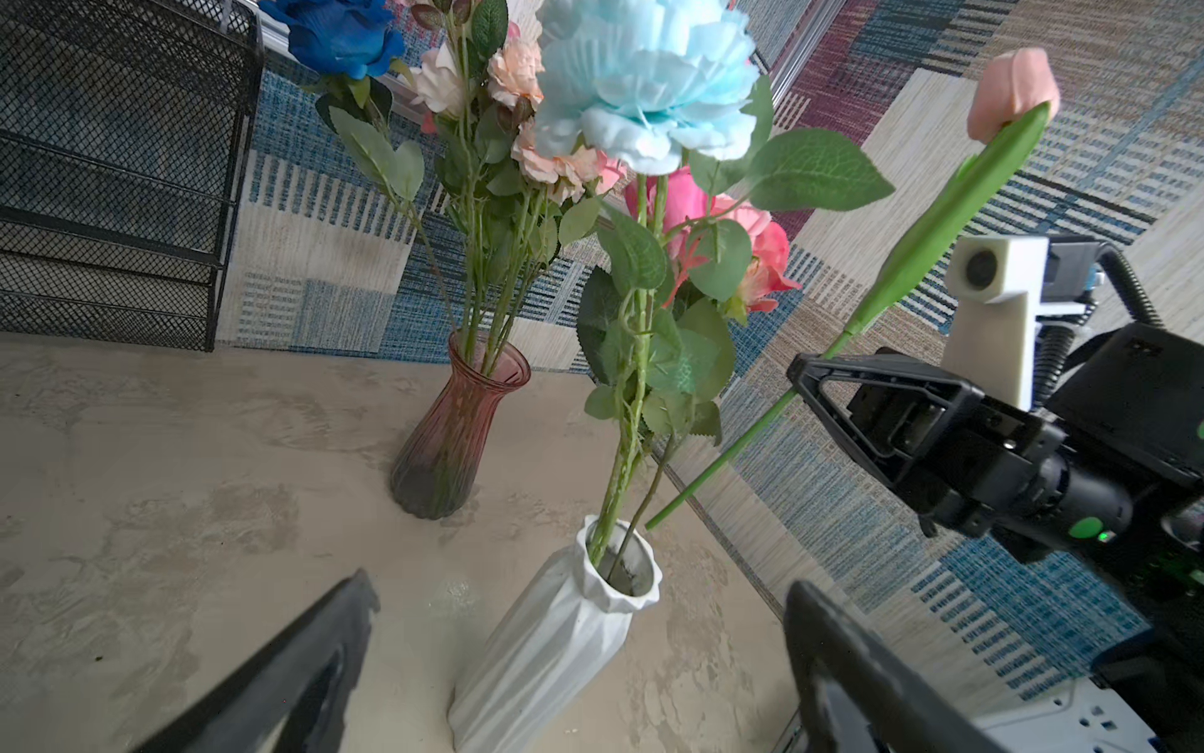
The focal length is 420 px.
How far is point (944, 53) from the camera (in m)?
0.632
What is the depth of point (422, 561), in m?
0.480
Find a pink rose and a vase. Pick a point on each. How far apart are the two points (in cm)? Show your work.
Pink rose: pixel (516, 64), depth ≈ 33.0 cm
Vase: pixel (558, 636), depth ≈ 29.3 cm
Offset across the image ≈ 39.9 cm
Depth offset = 33.0 - 29.3 = 3.7 cm
Straight-line distance = sqrt(offset across the image^2 + depth offset^2) = sqrt(39.9^2 + 3.7^2) = 40.1 cm
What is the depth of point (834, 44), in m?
0.743
